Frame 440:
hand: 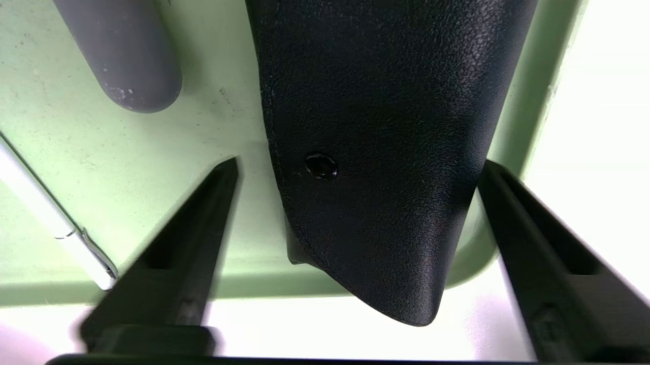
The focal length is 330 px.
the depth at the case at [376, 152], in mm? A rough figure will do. 98 mm
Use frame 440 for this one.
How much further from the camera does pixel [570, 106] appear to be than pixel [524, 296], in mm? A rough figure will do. 33 mm
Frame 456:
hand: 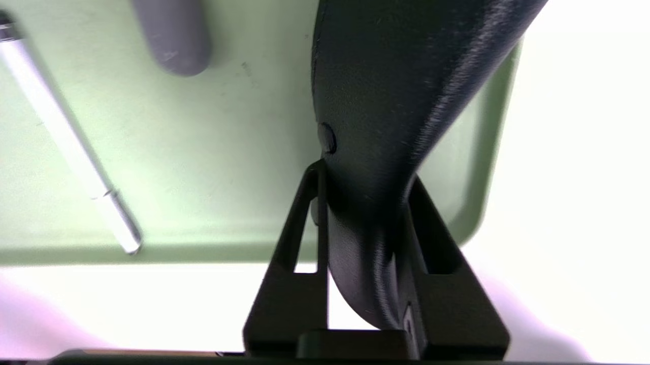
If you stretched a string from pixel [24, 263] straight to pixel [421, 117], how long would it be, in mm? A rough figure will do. 280 mm
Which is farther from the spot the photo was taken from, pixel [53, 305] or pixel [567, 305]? pixel [53, 305]
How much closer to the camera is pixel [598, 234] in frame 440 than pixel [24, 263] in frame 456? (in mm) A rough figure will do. 57 mm
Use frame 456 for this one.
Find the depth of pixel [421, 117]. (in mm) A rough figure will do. 80 mm
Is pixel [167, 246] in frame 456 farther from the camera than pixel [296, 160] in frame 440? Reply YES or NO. YES
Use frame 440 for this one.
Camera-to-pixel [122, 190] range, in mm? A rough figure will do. 155 mm
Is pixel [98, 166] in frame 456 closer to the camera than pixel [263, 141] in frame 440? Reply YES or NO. NO
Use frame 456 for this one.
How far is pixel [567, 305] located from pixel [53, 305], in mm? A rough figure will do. 390 mm
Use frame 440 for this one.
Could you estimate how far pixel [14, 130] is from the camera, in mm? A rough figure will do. 136 mm
